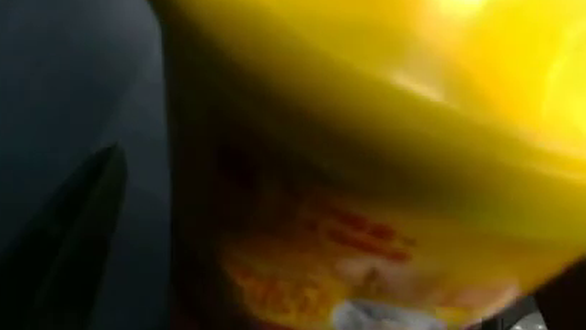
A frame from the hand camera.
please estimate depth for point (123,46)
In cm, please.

31 centimetres, roughly.

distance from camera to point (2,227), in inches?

The camera is 9 inches from point (2,227).

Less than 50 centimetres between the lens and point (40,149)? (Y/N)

Y

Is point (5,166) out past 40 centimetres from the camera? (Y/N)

N

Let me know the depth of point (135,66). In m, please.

Depth: 0.30 metres.

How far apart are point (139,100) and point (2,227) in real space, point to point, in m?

Roughly 0.10 metres.

